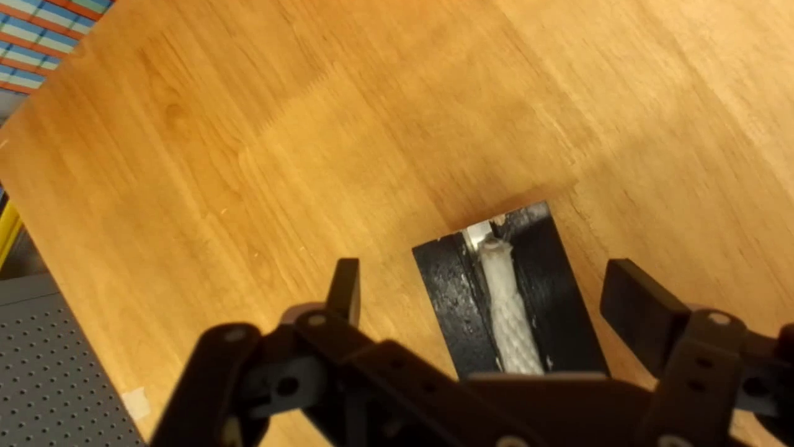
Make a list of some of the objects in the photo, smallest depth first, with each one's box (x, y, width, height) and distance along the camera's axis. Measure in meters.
white braided rope: [478, 237, 66, 138], 0.215 m
gray perforated metal panel: [0, 276, 143, 171], 0.834 m

